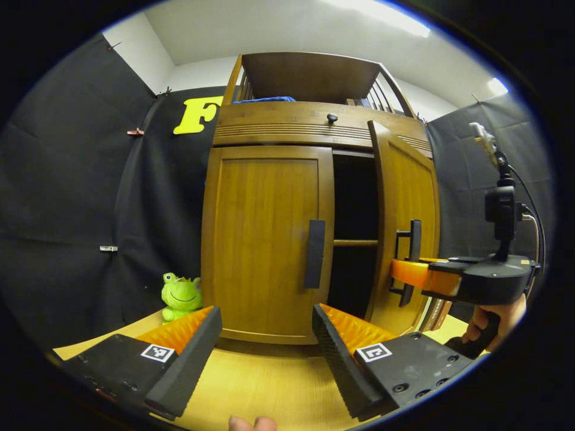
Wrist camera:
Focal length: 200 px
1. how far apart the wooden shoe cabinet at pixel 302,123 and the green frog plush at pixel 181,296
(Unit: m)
About 0.625 meters.
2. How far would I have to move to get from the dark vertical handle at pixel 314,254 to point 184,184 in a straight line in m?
About 0.765 meters.
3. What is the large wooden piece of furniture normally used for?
It is a cabinet, normally used for storing things.
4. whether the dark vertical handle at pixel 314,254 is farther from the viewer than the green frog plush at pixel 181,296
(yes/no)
No.
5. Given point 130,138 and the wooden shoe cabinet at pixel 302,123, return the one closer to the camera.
The wooden shoe cabinet at pixel 302,123.
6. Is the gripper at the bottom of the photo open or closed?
It is open.
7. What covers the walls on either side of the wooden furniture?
The walls on both sides are covered with black fabric.
